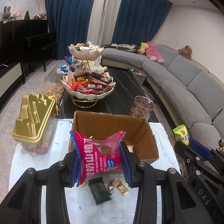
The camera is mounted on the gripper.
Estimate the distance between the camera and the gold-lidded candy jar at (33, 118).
0.26 m
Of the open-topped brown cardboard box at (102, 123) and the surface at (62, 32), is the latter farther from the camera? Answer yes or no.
yes
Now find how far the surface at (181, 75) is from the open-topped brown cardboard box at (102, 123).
1.84 m
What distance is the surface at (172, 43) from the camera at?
1.86 m
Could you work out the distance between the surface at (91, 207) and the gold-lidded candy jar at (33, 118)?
0.33 m
